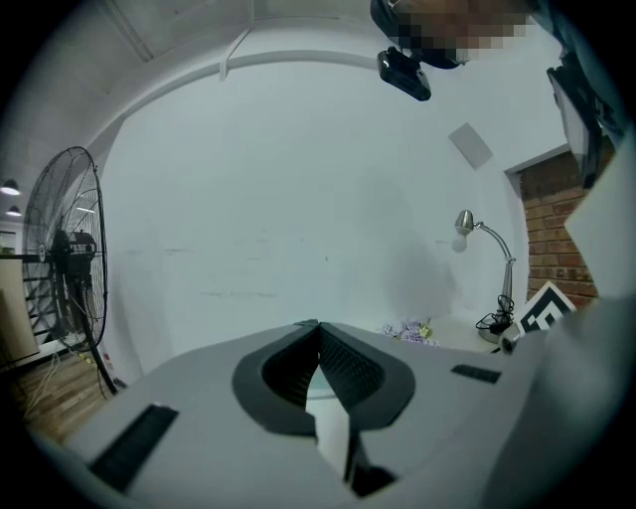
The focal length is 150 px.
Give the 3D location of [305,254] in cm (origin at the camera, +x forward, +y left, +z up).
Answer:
(46.4, 3.8, -0.5)

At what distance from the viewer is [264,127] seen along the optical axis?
0.47m

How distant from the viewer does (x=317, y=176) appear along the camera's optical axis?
47.2 centimetres

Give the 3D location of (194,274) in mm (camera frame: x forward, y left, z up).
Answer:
(439, 435, -80)

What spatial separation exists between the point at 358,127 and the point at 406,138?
22.6cm

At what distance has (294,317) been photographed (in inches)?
17.94

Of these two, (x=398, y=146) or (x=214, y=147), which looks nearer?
(x=214, y=147)

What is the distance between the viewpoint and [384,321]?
47.5cm

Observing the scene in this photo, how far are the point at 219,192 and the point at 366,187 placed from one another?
51.4cm

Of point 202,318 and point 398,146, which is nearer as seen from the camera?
point 202,318

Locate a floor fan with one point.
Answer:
(63, 261)

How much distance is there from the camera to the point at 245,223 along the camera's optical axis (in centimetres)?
45.5

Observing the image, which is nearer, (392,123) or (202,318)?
(202,318)

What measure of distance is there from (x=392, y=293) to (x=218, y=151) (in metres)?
0.83

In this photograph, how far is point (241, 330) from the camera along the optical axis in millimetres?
445

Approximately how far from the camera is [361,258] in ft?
1.56

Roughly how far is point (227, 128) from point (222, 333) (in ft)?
2.61

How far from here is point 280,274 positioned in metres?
0.46
